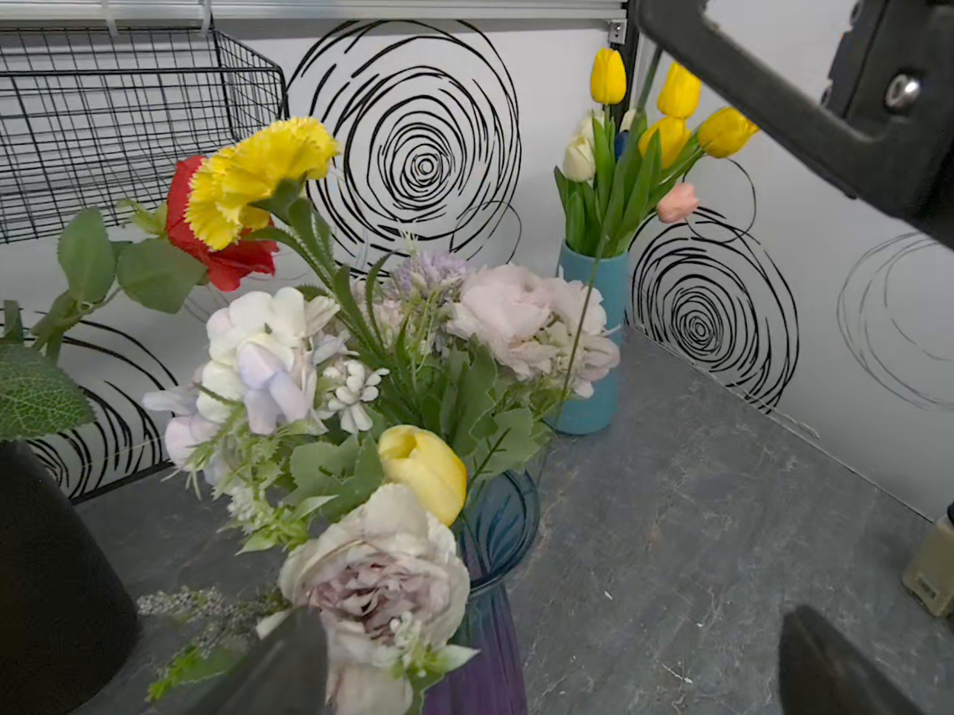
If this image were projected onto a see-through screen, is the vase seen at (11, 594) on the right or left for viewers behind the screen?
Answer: right
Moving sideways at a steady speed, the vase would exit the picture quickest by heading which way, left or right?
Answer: left
